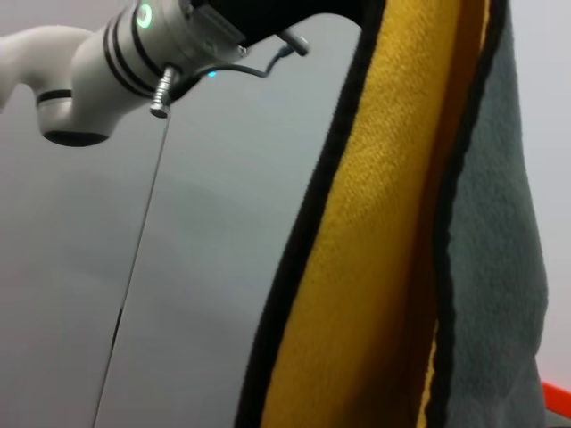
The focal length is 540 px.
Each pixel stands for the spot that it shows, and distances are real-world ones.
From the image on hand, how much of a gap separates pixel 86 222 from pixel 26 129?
121 millimetres

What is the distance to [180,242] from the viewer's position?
0.68 meters

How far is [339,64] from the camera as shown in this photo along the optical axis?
2.537 feet

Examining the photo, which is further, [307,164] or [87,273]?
[307,164]

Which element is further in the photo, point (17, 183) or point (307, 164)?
point (307, 164)

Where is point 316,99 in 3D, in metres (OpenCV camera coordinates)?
(0.035, -0.162, 0.757)

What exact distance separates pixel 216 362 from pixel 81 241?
228mm

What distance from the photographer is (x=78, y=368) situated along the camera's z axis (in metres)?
0.63

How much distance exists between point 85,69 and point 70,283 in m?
0.34

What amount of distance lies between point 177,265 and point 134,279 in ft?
0.18

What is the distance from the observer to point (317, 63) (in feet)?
2.48

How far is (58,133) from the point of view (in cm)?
41.7

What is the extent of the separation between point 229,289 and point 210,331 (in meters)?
0.06

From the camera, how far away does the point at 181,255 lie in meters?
0.68

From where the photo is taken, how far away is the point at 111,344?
2.125 ft

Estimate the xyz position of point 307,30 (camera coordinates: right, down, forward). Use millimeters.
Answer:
(22, -255, 749)

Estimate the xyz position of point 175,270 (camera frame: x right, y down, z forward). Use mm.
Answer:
(-145, 69, 677)

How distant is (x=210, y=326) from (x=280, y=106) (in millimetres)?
307

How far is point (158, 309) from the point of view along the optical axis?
2.196ft

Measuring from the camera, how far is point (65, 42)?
0.40 metres
